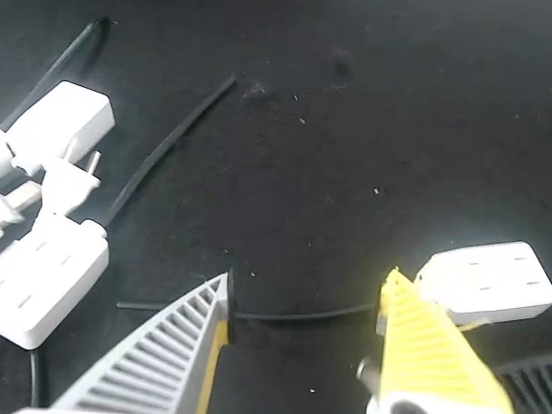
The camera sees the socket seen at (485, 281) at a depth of 7.3 inches.
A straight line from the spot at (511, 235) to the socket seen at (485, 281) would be 2.0 inches long.
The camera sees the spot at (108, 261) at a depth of 7.5 inches.
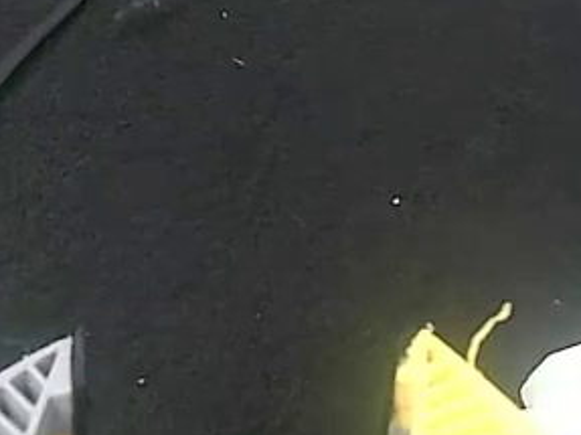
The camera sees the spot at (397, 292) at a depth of 8.9 inches.
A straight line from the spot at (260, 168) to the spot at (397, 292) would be 1.9 inches long.
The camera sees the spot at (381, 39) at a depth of 10.9 inches.
